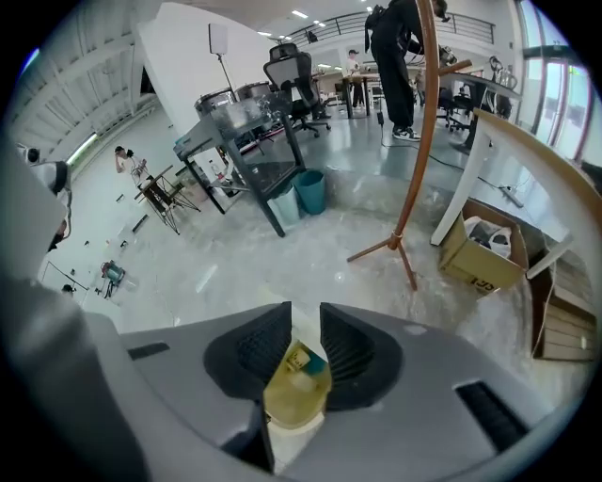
- what depth is pixel column 280, row 148 at
Answer in a sentence.
- Pixel column 280, row 148 appears at a camera distance of 158.0 cm.
- what depth is pixel column 352, row 208 at
Answer in a sentence.
- Pixel column 352, row 208 appears at a camera distance of 107.1 cm.
- what depth is pixel column 409, row 291 at
Answer in a sentence.
- Pixel column 409, row 291 appears at a camera distance of 60.8 cm.
